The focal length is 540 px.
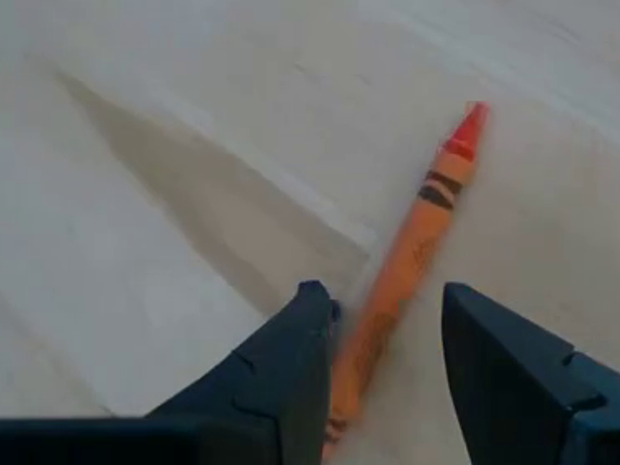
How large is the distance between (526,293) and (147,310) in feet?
0.33

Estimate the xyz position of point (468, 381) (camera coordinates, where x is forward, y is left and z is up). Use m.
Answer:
(0.088, -0.026, -0.024)

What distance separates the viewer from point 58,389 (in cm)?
16.8

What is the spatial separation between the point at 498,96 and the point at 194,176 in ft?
0.27

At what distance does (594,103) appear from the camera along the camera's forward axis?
110 millimetres

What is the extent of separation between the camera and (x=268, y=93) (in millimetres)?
139

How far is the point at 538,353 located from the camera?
73 millimetres

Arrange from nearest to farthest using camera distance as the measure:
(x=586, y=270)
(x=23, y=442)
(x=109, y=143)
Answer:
1. (x=23, y=442)
2. (x=586, y=270)
3. (x=109, y=143)

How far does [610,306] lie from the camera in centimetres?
10.9

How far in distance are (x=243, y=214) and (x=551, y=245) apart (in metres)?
0.08

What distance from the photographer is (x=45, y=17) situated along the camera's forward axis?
16.9 centimetres

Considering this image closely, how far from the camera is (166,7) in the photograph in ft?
0.50

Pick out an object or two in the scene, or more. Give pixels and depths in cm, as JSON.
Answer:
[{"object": "crayon", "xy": [412, 239], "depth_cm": 12.4}]

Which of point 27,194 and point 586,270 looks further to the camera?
point 27,194

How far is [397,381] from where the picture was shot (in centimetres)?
12.7

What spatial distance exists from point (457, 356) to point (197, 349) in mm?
79

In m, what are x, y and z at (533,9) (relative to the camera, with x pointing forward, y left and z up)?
(0.114, -0.049, 0.049)

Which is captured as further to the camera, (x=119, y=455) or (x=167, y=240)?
(x=167, y=240)
